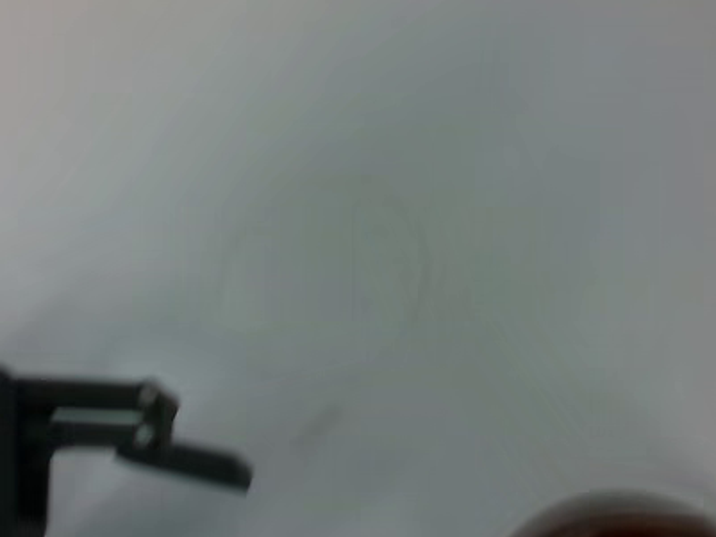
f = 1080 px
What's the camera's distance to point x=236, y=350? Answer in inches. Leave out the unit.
15.4

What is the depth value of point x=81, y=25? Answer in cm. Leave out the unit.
47.6

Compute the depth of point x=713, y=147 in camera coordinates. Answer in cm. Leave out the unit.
36.9

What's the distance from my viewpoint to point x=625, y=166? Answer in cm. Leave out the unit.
37.6

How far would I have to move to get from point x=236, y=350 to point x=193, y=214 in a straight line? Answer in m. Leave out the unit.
0.062

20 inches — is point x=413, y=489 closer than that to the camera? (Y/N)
Y

